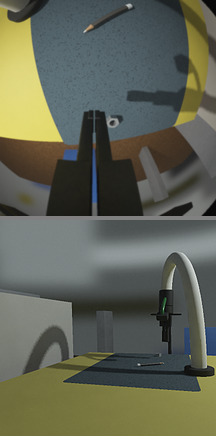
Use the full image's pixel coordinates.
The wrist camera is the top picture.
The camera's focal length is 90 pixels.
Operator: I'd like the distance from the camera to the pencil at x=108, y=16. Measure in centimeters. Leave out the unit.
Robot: 10.8
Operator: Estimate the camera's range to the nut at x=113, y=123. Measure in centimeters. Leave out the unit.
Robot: 22.1
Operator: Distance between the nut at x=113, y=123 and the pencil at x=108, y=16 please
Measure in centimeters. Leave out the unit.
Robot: 22.2
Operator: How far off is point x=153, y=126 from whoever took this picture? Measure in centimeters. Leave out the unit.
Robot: 26.1
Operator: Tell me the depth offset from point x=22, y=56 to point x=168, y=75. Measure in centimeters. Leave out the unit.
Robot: 7.7
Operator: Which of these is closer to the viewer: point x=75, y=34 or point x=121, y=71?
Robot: point x=75, y=34
